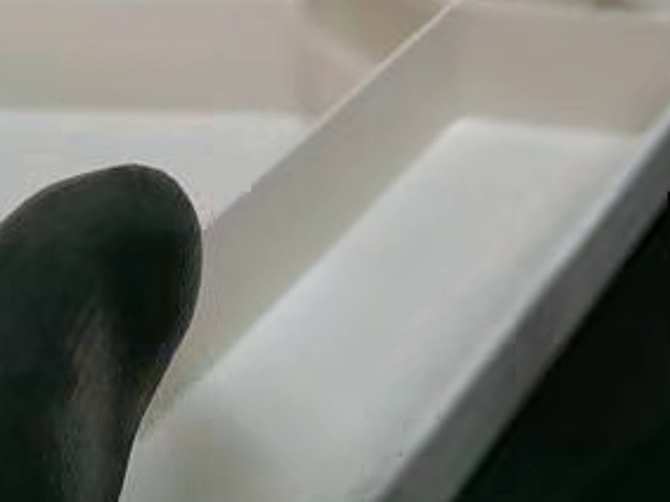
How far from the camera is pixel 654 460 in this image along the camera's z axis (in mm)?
147

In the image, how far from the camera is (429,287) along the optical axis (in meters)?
0.156

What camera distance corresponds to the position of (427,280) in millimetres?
157

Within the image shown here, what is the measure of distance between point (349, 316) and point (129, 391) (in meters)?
0.077

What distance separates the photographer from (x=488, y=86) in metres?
0.183

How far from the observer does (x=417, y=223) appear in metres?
0.168

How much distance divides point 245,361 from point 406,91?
0.195 ft

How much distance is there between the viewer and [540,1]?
186 millimetres

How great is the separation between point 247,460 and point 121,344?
6.0cm

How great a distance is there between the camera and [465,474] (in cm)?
14.5

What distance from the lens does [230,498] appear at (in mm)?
128

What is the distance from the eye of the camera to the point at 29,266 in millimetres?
73

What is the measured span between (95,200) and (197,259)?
0.017m

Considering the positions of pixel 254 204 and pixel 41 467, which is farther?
pixel 254 204

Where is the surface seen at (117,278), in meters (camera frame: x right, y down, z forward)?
(-0.018, 0.002, 0.079)

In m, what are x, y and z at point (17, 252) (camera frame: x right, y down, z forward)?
(-0.024, 0.000, 0.074)

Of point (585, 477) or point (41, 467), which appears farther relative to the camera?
point (585, 477)

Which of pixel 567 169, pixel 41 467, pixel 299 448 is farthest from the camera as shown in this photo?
pixel 567 169

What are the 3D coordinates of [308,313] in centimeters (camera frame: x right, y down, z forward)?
(-0.4, 1.0, 15.5)

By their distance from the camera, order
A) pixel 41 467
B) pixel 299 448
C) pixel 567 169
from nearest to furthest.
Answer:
pixel 41 467, pixel 299 448, pixel 567 169

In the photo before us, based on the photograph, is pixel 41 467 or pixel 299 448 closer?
pixel 41 467

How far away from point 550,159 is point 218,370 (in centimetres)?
7.3
